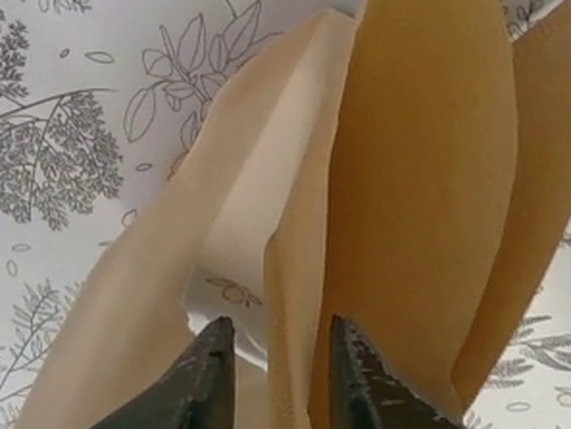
[INFO] lens-to-tan paper coffee filter at pixel (433,137) distance: 15.2 cm.
[INFO] distance camera to pixel (422,208): 15.2 cm.
[INFO] farther object (pixel (493,212) | pixel (533,410)): Pixel (533,410).
[INFO] pixel (366,401) z-depth: 9.9 cm.
[INFO] pixel (389,210) depth from viewpoint: 15.2 cm.
[INFO] deeper object, pixel (204,99) vs pixel (337,383): Pixel (204,99).
[INFO] the tan paper coffee filter at pixel (433,137)–pixel (422,208) distance: 1.5 cm.
